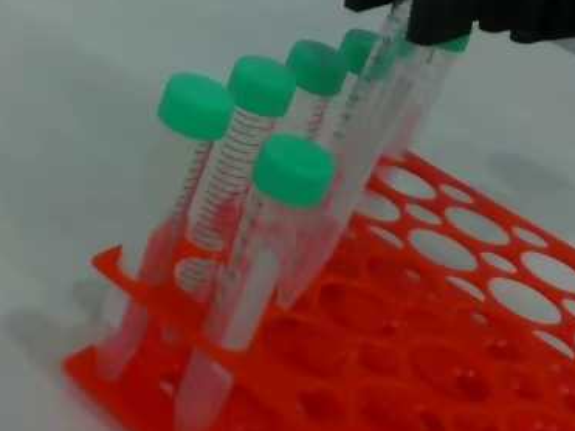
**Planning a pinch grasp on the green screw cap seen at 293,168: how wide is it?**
~0.020 meters

